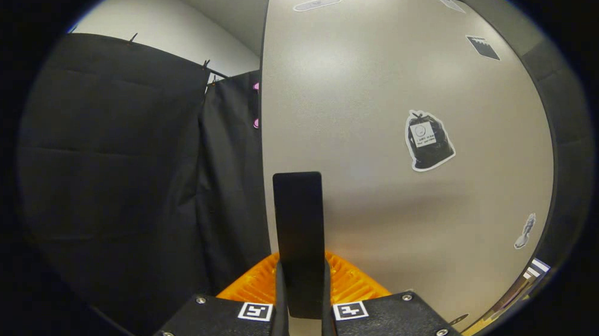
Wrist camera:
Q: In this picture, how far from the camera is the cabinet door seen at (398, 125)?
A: About 6.0 in.
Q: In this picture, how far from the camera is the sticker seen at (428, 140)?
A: About 5.7 in.
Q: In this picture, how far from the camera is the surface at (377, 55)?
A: About 6.2 in.
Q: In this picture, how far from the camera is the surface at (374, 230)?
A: About 6.1 in.
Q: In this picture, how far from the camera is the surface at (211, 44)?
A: About 58.7 in.
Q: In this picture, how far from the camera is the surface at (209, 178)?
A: About 41.5 in.
